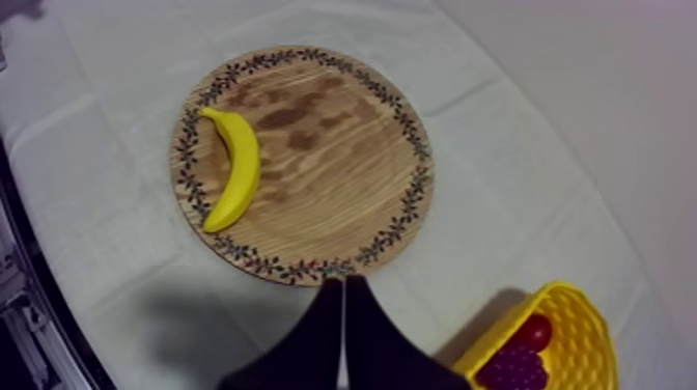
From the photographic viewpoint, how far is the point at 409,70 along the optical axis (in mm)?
541

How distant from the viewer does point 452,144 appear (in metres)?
0.52

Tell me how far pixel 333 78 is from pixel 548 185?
1.118ft

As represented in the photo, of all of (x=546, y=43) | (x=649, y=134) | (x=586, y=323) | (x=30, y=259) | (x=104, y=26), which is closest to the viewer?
(x=30, y=259)

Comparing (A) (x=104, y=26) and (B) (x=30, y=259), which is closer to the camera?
(B) (x=30, y=259)

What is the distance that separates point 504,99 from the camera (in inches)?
22.78

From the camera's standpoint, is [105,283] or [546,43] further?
[546,43]

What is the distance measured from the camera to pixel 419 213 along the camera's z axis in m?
0.45

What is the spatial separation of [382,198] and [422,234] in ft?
0.21

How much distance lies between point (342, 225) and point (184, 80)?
10.17 inches

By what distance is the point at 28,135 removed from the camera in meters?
0.35

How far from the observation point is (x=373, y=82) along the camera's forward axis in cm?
50.4

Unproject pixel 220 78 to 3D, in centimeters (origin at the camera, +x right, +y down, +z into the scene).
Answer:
(-16.5, -14.1, 44.4)

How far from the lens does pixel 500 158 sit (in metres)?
0.53

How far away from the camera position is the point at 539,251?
1.642 ft

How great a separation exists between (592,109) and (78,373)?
0.75 m

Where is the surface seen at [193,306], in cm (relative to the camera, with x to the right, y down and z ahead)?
(-16.2, 10.7, 35.8)

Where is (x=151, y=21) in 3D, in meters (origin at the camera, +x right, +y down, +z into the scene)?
(-0.280, -0.237, 0.454)

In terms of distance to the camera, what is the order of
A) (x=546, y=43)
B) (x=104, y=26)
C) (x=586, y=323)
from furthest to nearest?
(x=546, y=43), (x=104, y=26), (x=586, y=323)

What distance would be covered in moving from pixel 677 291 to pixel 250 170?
701 mm

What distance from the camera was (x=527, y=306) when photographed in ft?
1.17

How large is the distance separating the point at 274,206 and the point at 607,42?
516 mm

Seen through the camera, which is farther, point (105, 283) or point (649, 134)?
point (649, 134)
